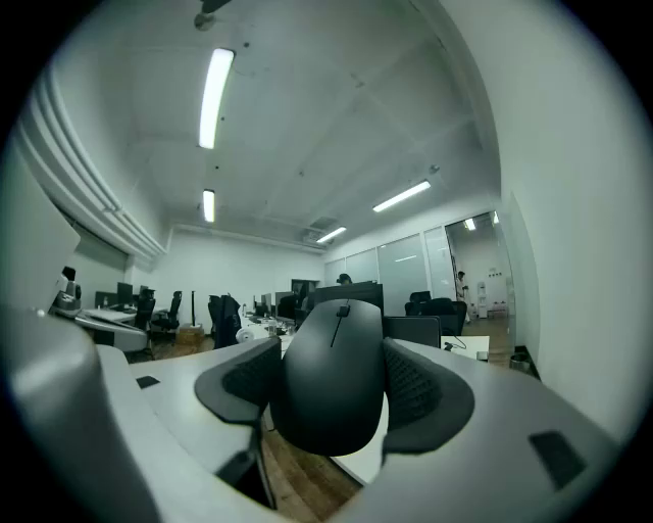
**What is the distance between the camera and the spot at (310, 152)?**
Around 280.7 cm.

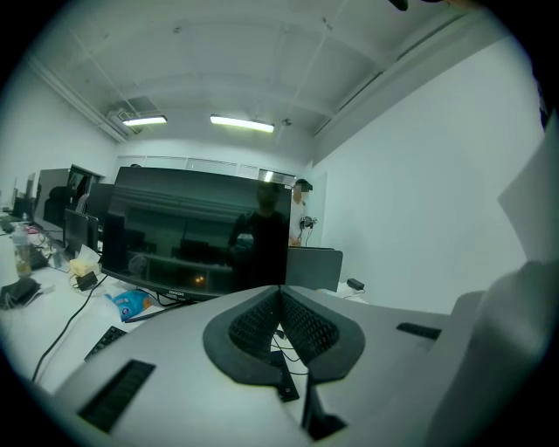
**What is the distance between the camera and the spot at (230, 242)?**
Around 38.7 cm.

